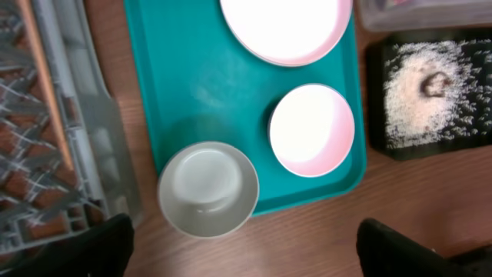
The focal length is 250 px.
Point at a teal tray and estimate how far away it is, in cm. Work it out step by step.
Location: (212, 89)
Edge pixels: (145, 112), (360, 91)
Apparent size = √((360 - 145)² + (112 - 91)²) = 216 px
Actual size ≈ 30.2 cm
Depth = focal length × actual size / apparent size = 250 × 30.2 / 216 = 35.0 cm
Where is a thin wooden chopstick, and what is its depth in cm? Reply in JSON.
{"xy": [58, 126], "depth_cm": 28.9}
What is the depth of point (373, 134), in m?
0.390
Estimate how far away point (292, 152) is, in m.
0.355
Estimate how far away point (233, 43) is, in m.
0.337
